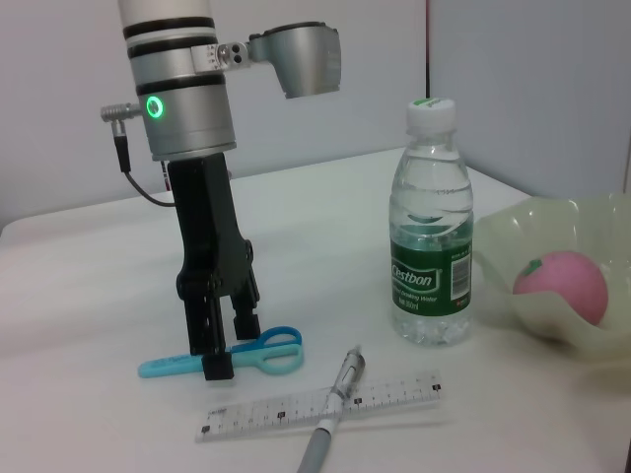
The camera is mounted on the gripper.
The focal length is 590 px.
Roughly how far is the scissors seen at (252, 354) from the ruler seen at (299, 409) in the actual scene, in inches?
roughly 2.9 inches
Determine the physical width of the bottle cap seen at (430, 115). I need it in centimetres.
roughly 3.1 centimetres
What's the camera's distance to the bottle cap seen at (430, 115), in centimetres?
roughly 38.8 centimetres
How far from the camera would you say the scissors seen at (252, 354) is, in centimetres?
roughly 44.5 centimetres
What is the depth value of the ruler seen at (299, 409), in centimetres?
roughly 38.7 centimetres
